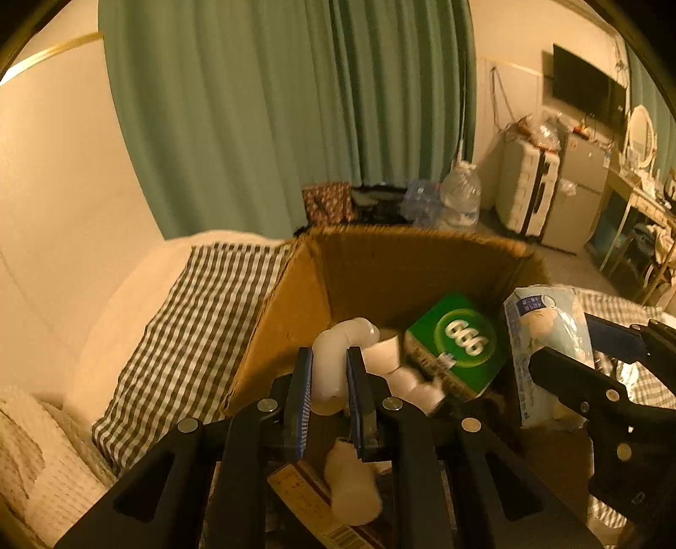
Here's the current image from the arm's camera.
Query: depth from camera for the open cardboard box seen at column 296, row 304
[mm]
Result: 211 mm
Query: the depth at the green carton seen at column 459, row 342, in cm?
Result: 19.7 cm
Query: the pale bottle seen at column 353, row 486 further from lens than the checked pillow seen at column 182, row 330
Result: No
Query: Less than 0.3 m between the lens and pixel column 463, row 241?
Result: Yes
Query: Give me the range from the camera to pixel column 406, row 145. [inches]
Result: 61.2 in
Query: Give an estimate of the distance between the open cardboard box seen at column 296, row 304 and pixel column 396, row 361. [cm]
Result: 10.1 cm
